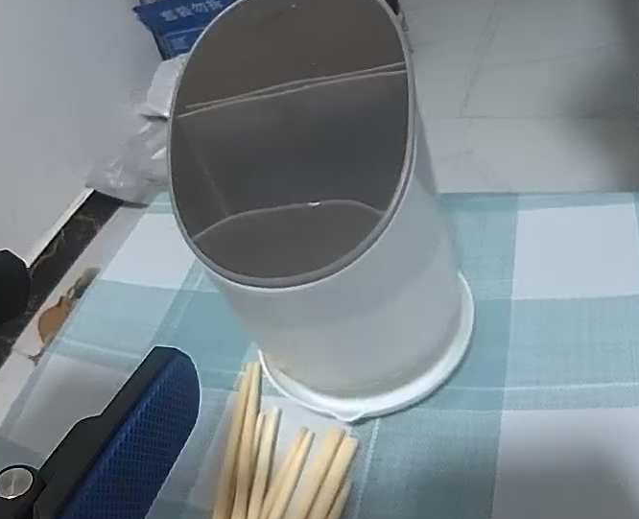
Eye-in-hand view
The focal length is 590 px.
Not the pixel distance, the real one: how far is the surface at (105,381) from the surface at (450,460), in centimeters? roughly 21.8 cm
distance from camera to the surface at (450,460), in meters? roughly 0.257 m
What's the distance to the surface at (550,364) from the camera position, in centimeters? roughly 27.5 cm
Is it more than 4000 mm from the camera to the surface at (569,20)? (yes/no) no
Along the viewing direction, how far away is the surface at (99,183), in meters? roughly 1.260 m
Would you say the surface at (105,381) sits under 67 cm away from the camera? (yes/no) yes
